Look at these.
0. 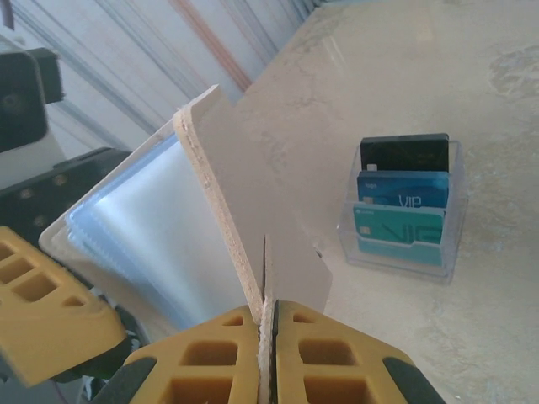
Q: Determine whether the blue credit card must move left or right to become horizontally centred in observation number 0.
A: Left
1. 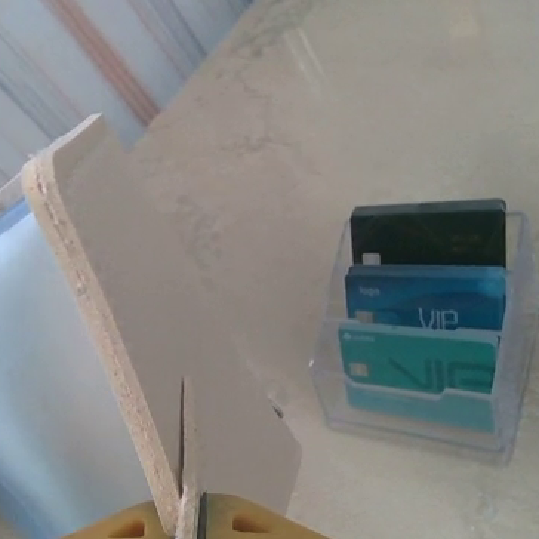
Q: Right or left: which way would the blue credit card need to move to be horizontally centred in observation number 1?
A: Left
